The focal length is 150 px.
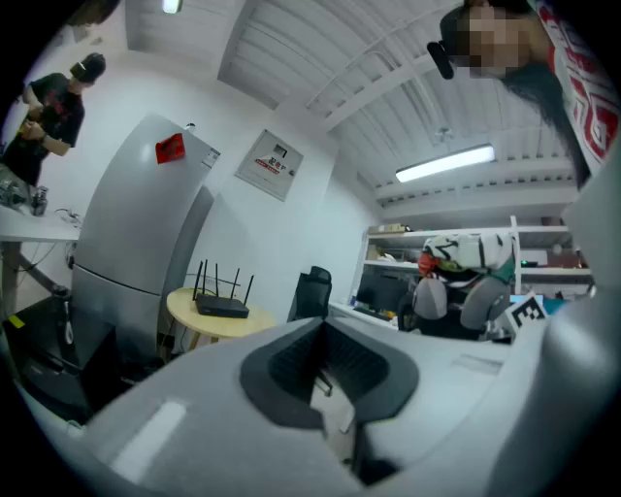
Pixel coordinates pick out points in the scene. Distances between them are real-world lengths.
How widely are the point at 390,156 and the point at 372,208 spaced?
932mm

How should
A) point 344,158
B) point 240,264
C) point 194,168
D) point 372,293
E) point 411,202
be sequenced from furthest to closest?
point 411,202, point 344,158, point 372,293, point 240,264, point 194,168

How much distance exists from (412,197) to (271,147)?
8.377 feet

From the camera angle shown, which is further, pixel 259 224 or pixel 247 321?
pixel 259 224

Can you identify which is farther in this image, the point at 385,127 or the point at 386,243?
the point at 386,243

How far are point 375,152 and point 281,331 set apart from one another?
94.04 inches

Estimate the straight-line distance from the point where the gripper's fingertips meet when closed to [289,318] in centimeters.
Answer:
132.9

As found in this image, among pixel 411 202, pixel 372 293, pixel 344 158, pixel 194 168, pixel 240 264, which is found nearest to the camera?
pixel 194 168

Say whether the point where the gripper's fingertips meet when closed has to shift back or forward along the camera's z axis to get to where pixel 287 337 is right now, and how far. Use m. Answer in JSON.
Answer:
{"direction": "back", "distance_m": 0.034}

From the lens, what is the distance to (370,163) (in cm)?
202.9

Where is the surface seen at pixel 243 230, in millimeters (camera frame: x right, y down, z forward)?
(-528, -122, 1007)

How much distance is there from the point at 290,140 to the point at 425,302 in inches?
62.31

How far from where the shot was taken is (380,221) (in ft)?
8.758

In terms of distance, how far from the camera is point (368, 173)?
2.238 meters

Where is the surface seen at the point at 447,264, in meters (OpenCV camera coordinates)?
(0.363, 0.048, 0.317)

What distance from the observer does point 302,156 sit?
51.38 inches

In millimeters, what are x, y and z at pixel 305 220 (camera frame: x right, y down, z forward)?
(-90, -244, 1336)

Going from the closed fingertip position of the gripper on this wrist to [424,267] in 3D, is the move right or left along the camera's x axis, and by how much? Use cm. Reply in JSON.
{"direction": "right", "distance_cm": 30.8}

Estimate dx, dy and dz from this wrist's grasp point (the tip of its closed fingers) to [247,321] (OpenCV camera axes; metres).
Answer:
(-0.321, 0.296, 0.495)

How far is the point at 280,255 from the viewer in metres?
1.192

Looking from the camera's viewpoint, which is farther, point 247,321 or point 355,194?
point 355,194

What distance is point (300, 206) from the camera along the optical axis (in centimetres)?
130.0

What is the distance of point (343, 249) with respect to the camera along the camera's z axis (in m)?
1.983

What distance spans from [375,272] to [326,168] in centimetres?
171.7

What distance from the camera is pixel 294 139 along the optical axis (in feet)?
4.102

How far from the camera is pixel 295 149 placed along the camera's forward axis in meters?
1.258

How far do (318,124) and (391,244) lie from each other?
6.370 ft
